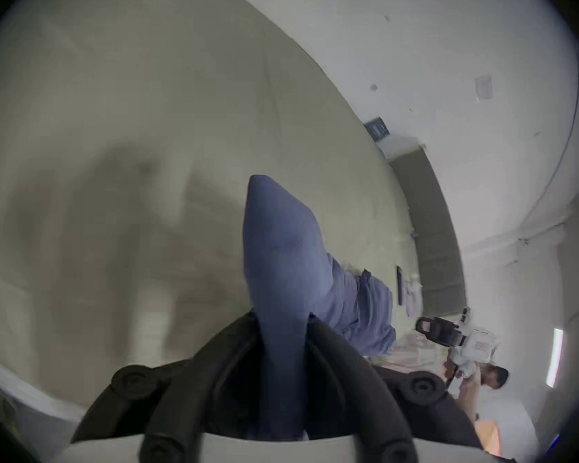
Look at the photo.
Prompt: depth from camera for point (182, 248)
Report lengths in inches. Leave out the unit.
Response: 5.5

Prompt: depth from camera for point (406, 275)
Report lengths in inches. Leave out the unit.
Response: 30.8

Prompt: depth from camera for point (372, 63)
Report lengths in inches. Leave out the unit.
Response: 28.8

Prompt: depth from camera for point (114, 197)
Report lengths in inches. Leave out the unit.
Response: 4.0

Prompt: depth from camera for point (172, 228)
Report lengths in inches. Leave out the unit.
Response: 5.4

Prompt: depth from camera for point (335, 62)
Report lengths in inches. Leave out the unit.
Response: 29.8

